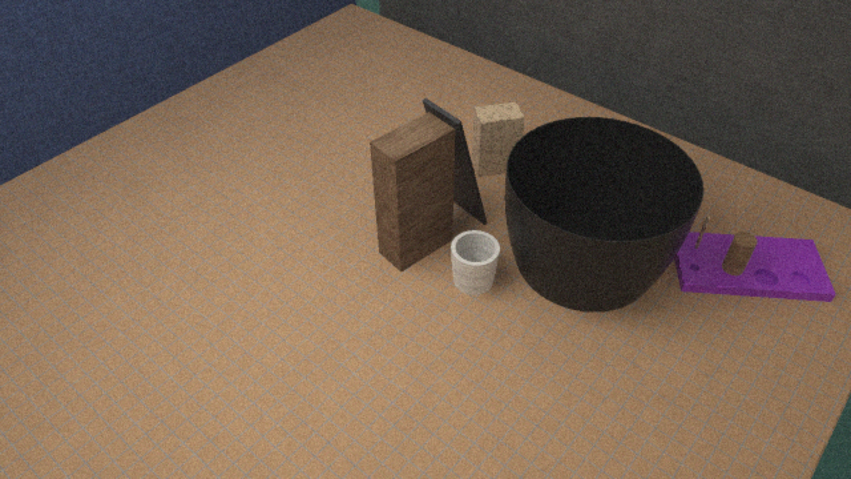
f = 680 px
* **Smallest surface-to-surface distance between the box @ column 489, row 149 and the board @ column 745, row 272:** 222mm
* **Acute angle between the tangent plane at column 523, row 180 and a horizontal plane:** 82°
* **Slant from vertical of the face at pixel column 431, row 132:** 89°
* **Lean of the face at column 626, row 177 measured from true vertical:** 9°
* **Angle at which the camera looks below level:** 45°
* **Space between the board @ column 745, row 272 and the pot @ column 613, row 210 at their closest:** 22mm
